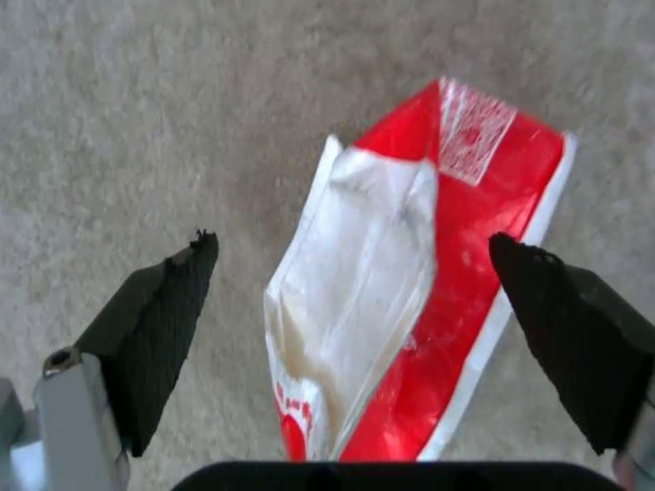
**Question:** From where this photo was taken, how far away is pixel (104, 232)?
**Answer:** Approximately 7.6 inches

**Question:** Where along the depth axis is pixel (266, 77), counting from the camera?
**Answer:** Approximately 6.5 inches

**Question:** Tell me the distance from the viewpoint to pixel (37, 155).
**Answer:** Approximately 7.5 inches

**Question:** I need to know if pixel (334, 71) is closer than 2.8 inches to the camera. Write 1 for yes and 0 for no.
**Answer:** 0

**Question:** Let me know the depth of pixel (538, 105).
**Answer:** Approximately 5.9 inches

